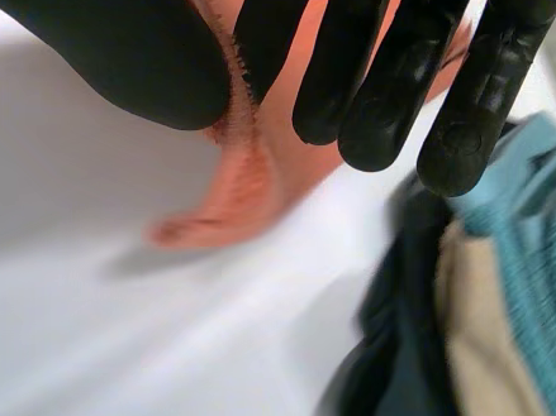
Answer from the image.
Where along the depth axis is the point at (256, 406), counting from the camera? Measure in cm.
21.0 cm.
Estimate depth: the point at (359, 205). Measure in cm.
It's about 27.9 cm away.
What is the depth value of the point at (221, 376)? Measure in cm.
The camera is 20.3 cm from the point at (221, 376).
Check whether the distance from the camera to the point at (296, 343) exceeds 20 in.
No
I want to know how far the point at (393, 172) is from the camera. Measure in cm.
Somewhere near 30.7 cm.
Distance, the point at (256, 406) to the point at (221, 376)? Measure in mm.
It comes to 22 mm.
